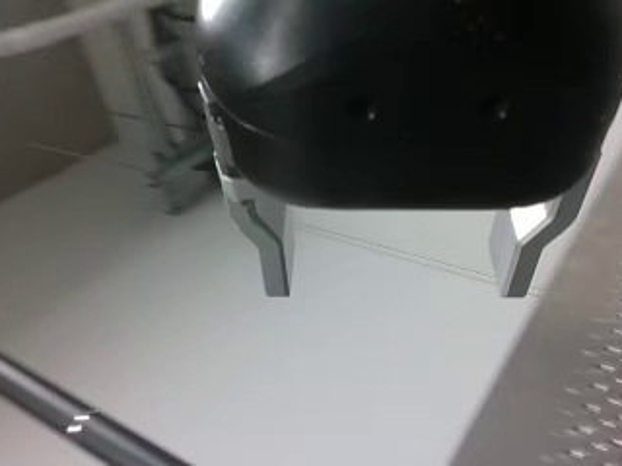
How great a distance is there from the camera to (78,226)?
7.064 feet

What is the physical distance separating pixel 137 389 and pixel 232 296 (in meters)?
0.367

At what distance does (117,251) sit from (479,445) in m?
1.772

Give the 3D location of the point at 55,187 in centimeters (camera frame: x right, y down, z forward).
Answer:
(-101.6, -18.1, 244.2)

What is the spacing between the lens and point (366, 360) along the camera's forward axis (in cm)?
142.4

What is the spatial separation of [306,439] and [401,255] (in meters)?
0.666

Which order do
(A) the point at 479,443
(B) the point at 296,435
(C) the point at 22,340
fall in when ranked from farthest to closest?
(C) the point at 22,340 → (B) the point at 296,435 → (A) the point at 479,443

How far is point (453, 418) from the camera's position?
49.86 inches

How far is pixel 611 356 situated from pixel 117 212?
79.06 inches

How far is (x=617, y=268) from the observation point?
0.487m

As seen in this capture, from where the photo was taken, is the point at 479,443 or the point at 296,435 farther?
the point at 296,435

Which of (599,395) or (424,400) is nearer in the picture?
(599,395)

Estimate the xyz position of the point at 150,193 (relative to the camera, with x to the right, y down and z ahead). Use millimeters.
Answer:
(-604, -150, 2285)

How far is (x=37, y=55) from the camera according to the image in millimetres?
2388

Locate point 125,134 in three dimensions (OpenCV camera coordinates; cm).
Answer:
(-80.6, -42.7, 265.2)

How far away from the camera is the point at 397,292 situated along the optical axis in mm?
1613

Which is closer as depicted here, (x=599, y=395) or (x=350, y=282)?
(x=599, y=395)

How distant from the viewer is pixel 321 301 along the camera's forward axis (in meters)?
1.619

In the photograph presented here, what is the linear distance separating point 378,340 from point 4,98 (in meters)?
1.766

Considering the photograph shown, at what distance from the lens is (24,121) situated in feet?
7.942

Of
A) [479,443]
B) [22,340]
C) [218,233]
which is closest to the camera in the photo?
[479,443]

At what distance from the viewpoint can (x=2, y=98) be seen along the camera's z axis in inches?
91.90

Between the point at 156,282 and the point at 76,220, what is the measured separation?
1.901 feet
